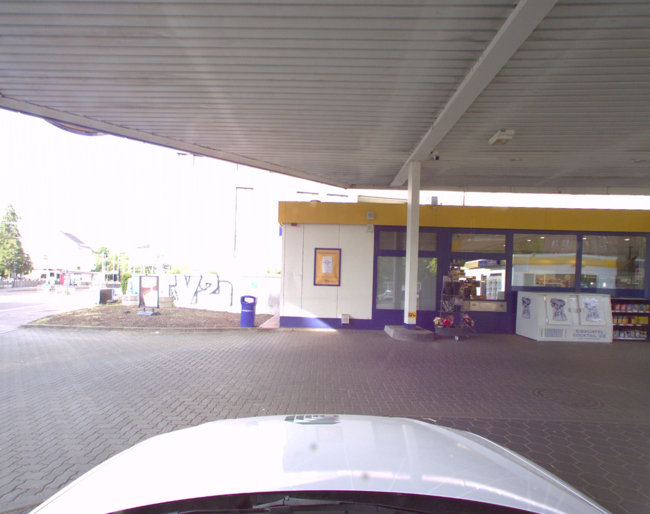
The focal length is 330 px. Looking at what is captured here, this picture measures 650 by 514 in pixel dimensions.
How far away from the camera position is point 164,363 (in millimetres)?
5749

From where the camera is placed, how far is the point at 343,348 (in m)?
7.07

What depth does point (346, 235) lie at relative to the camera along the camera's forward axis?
9483mm

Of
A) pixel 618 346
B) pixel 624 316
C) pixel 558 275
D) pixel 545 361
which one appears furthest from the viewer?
pixel 558 275

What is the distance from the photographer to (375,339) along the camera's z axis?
790cm

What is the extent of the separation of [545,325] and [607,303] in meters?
1.67

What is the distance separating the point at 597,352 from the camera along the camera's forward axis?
24.0 ft

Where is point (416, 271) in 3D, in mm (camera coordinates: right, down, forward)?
(2567, 405, 9521)

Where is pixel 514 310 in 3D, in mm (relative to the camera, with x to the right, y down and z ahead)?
(5222, 1496, 9401)

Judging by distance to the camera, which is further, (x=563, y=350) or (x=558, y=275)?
(x=558, y=275)

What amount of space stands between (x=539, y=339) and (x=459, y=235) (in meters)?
3.45

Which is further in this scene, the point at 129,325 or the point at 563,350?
the point at 129,325

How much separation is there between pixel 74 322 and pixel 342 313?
904 centimetres

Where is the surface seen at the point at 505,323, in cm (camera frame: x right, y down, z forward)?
(501, 185, 938)

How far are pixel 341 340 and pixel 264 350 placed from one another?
6.57 feet

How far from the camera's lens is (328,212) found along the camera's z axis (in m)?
9.44

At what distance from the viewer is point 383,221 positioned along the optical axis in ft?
31.0

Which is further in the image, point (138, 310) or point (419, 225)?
point (138, 310)

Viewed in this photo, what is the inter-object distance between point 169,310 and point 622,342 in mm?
16368

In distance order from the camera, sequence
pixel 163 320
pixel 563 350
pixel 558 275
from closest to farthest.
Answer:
pixel 563 350, pixel 163 320, pixel 558 275

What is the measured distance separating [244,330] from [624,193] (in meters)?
12.7

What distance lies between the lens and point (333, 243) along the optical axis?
9461mm

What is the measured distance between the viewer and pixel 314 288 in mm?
9327
